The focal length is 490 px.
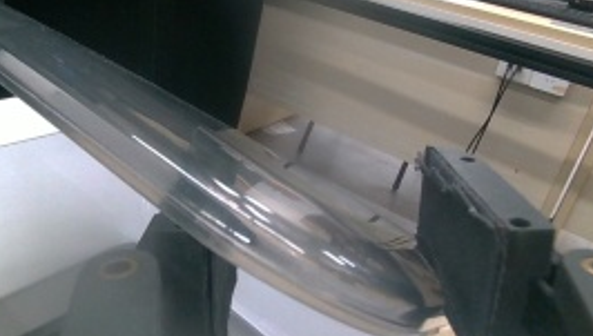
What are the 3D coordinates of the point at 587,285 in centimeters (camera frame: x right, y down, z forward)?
(3.6, 1.5, 6.1)

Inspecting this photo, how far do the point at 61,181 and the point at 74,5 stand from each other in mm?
1319

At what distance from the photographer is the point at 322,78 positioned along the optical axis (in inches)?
63.08

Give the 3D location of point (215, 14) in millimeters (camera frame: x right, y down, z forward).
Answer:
(-227, -430, 1334)

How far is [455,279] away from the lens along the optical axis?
8.0cm

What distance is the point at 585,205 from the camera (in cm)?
127.4

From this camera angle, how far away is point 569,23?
1283 mm

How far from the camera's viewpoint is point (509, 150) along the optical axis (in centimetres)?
132.4

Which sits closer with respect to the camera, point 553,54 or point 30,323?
point 30,323

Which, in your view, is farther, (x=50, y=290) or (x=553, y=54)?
(x=553, y=54)

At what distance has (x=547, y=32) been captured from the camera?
114.6 cm

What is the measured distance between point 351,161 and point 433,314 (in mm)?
1926

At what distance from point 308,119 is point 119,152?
161.4 centimetres

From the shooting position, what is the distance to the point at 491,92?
1.289 metres

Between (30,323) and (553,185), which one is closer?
(30,323)

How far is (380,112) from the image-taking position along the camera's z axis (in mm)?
1515

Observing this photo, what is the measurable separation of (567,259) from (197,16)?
1.424m

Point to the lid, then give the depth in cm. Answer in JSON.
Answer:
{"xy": [150, 156], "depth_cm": 8.0}
